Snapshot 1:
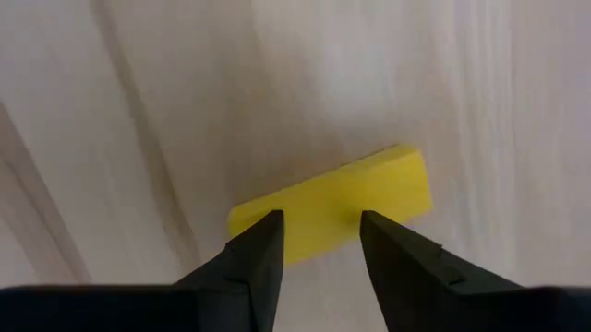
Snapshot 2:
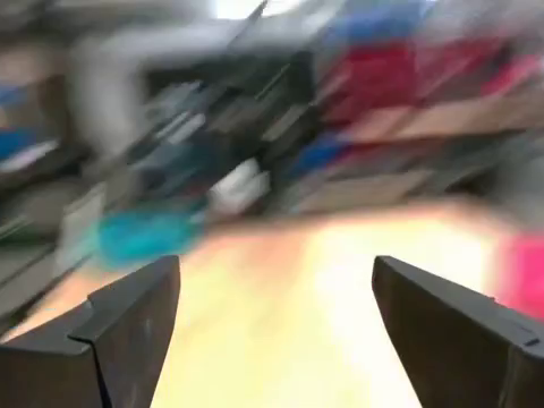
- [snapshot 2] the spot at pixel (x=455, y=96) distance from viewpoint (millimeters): 1581
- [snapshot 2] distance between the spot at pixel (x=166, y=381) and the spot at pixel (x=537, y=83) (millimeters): 1752
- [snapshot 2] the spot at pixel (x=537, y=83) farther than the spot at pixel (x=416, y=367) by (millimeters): 1422
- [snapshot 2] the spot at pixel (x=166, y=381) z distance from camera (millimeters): 364
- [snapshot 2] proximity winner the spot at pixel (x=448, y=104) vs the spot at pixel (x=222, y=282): spot at pixel (x=222, y=282)
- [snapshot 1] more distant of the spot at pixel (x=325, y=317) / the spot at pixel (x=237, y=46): spot at pixel (x=325, y=317)
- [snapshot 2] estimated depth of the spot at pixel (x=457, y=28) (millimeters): 1516
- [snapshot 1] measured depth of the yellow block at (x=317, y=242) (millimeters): 116
